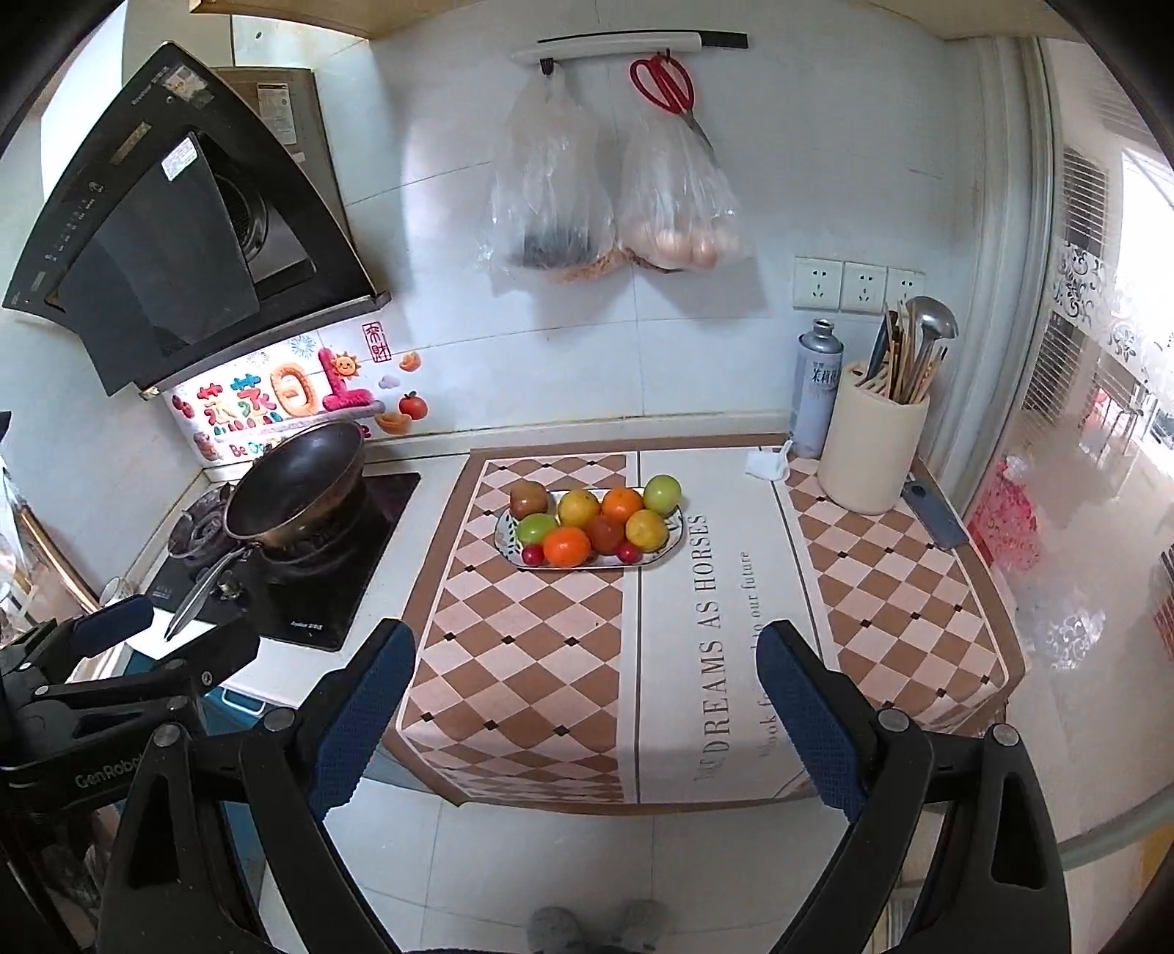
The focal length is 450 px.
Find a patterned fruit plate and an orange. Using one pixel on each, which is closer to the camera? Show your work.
Patterned fruit plate: pixel (507, 544), depth ≈ 66.1 cm
Orange: pixel (564, 548), depth ≈ 58.5 cm
Comparison: 58.5 < 66.1
Closer: orange
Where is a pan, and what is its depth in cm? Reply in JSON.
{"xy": [295, 488], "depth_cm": 75.5}
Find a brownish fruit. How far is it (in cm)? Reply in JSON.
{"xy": [605, 531], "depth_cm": 60.6}
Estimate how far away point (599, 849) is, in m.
0.90
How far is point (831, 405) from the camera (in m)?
0.68
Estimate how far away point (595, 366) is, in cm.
76.1
